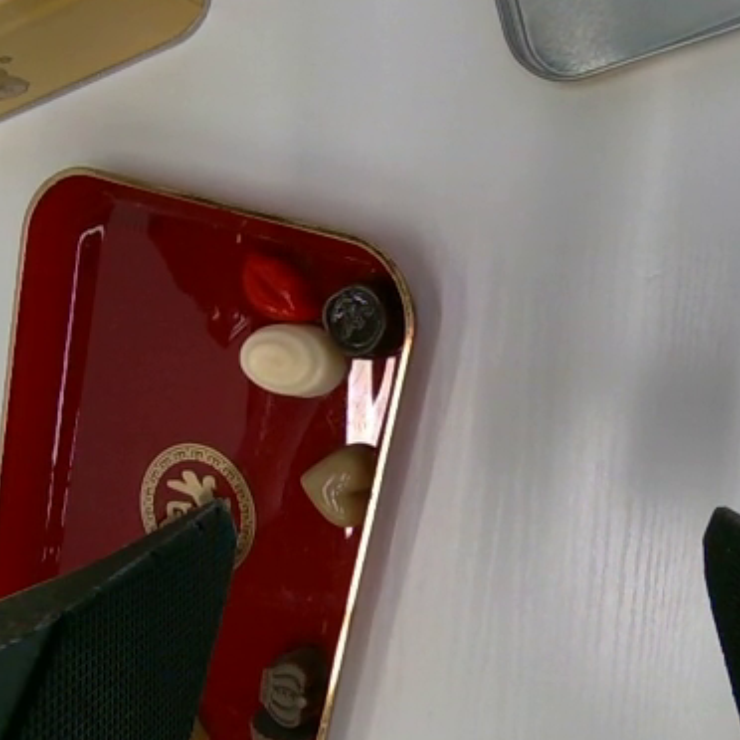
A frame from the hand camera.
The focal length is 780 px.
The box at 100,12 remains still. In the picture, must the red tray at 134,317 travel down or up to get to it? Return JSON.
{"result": "up"}
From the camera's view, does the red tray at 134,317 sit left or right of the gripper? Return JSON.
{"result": "left"}
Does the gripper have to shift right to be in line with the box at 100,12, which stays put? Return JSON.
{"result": false}
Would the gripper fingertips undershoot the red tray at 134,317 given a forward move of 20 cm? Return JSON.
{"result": false}
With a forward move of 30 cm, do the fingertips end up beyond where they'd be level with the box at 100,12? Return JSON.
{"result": true}
